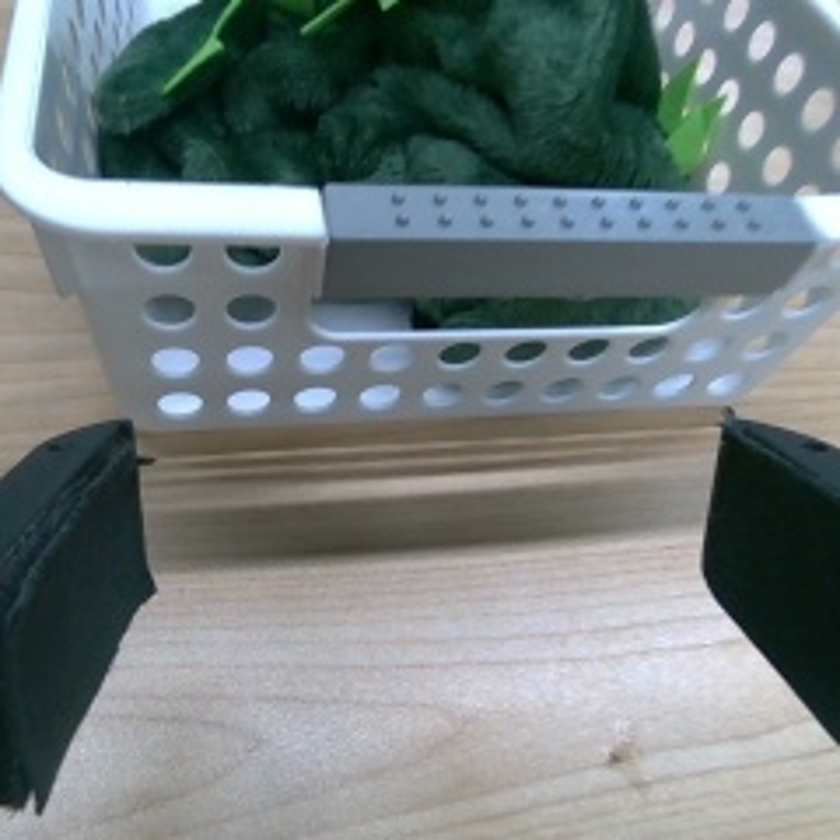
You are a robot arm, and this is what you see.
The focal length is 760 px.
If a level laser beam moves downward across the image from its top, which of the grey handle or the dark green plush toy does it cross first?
the dark green plush toy
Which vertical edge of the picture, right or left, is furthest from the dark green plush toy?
right
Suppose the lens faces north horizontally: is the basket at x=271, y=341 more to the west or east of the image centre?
west
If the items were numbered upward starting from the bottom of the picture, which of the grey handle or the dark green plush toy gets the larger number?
the dark green plush toy
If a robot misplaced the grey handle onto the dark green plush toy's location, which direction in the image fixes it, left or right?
right
